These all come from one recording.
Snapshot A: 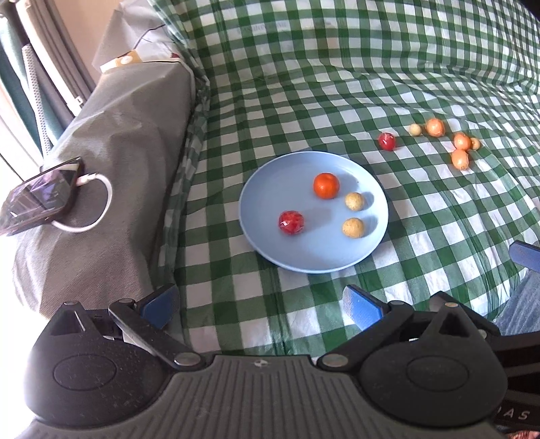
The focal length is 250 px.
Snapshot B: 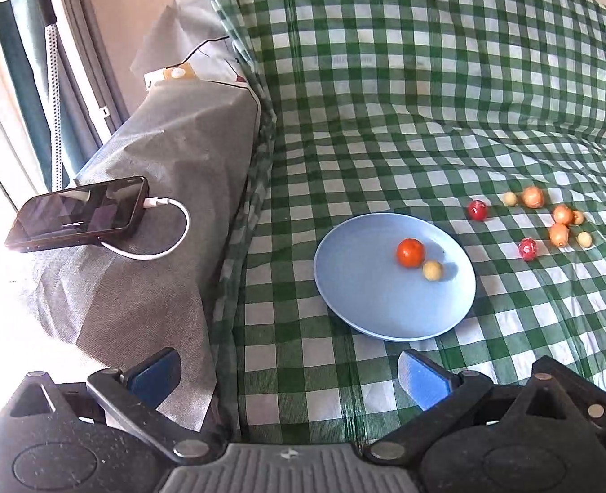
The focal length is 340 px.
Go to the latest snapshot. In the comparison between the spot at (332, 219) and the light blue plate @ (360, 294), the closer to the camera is the light blue plate @ (360, 294).
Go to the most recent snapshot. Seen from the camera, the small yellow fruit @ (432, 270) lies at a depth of 39 cm.
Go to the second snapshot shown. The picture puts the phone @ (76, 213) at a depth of 26 cm.
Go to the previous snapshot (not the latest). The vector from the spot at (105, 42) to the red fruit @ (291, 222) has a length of 68 cm.
